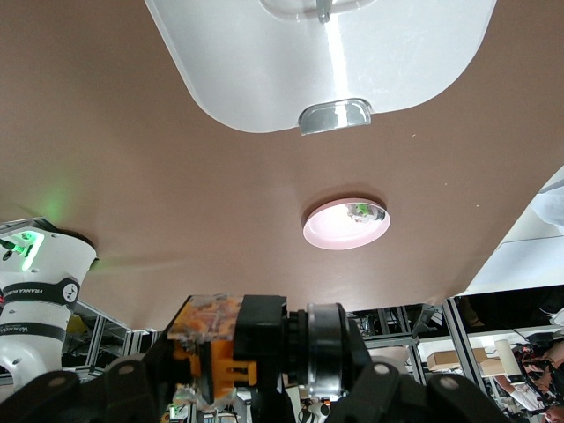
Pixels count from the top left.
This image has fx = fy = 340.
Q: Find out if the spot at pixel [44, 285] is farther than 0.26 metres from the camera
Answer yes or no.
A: yes
